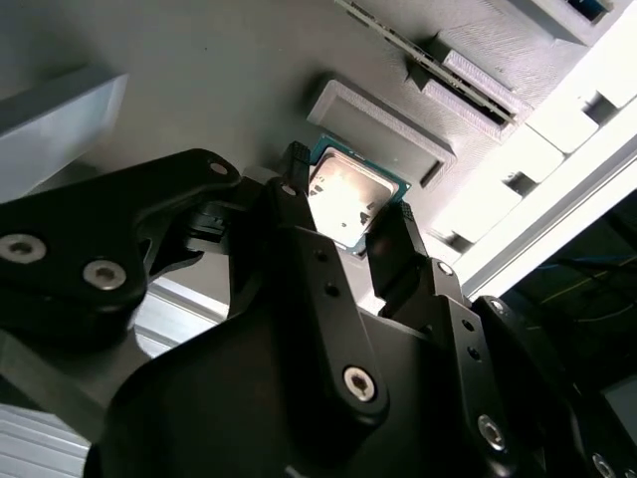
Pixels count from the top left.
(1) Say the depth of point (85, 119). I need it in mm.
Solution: 140mm
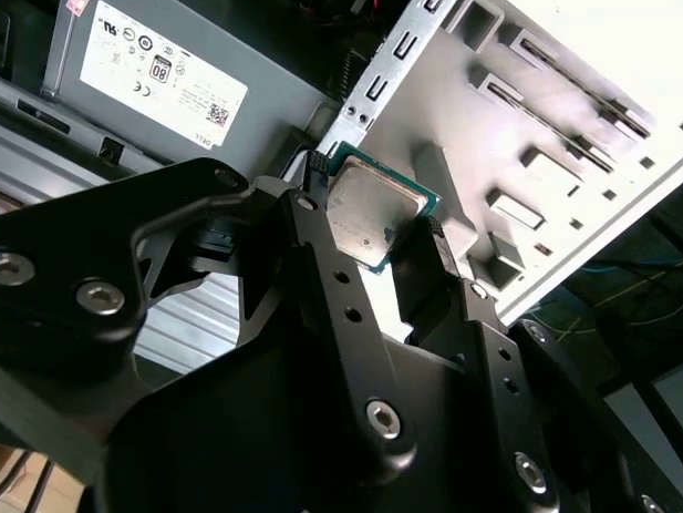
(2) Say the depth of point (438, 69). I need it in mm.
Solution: 355mm
